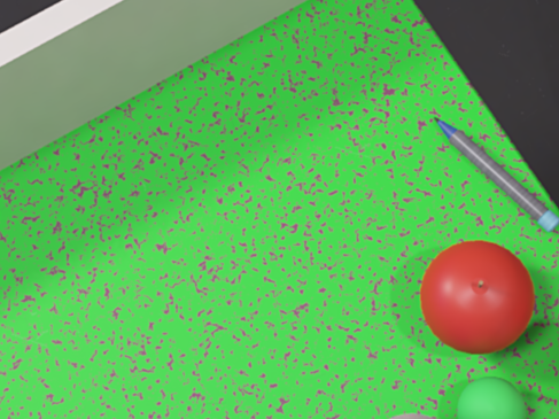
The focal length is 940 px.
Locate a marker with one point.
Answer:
[499,177]

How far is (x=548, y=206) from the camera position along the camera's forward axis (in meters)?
0.637

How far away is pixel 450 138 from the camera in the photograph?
0.651m

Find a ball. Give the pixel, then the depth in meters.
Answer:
[491, 411], 0.564 meters

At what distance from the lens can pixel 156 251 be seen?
2.195 ft

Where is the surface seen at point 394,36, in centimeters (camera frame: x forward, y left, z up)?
(69.0, -8.5, 12.9)

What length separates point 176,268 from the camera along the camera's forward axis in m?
0.664

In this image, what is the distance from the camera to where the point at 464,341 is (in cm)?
57.1

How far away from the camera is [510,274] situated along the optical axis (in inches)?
22.27

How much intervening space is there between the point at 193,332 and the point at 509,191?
0.236m

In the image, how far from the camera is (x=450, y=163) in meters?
0.656

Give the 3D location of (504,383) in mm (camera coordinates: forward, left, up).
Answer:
(576, -140, -109)

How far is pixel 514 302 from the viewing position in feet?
1.844
